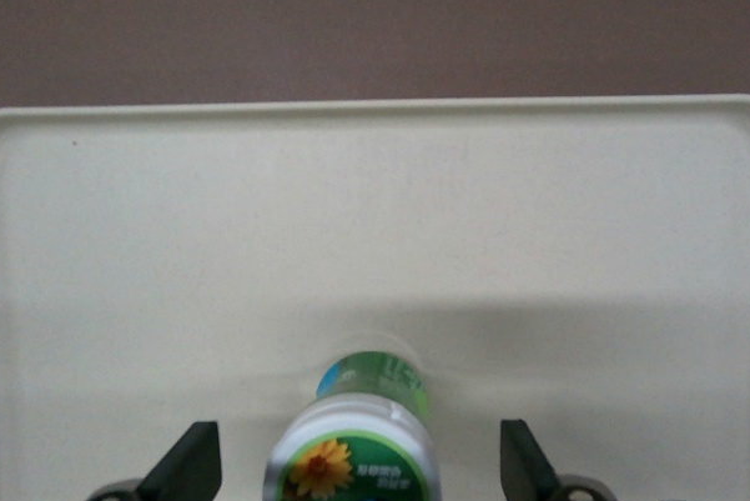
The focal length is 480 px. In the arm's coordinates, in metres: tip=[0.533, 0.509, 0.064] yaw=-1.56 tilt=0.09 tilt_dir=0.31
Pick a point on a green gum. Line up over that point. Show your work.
Green gum: pixel (356, 471)
Spot straight below the gripper: (362, 424)
Offset right in the picture ≈ 0.000 m
Offset up in the picture ≈ -0.009 m
Picture right, in the arm's axes = (cos(yaw), sin(yaw)) = (cos(-1.56), sin(-1.56)) = (0.011, -1.000)
Picture up, in the arm's axes = (-sin(yaw), cos(yaw)) = (1.000, 0.011)
Move = offset right × picture right + offset up × picture up = 0.000 × (0.011, -1.000) + (-0.009) × (1.000, 0.011) = (-0.009, 0.000) m
New position = tip + move = (0.533, 0.509) + (-0.009, 0.000) = (0.524, 0.509) m
Length of the move = √((-0.009)² + 0.000²) = 0.009 m
Lined up already (within 0.02 m)? 0.009 < 0.02, so yes
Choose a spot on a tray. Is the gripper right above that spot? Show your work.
Tray: pixel (387, 209)
Spot straight below the gripper: (362, 424)
Offset right in the picture ≈ 0.007 m
Offset up in the picture ≈ 0.074 m
Picture right, in the arm's axes = (cos(yaw), sin(yaw)) = (cos(-1.56), sin(-1.56)) = (0.011, -1.000)
Picture up, in the arm's axes = (-sin(yaw), cos(yaw)) = (1.000, 0.011)
Move = offset right × picture right + offset up × picture up = 0.007 × (0.011, -1.000) + 0.074 × (1.000, 0.011) = (0.074, -0.006) m
New position = tip + move = (0.533, 0.509) + (0.074, -0.006) = (0.607, 0.503) m
Length of the move = √(0.074² + (-0.006)²) = 0.074 m
Lined up (within 0.02 m)? 0.074 ≥ 0.02, so no
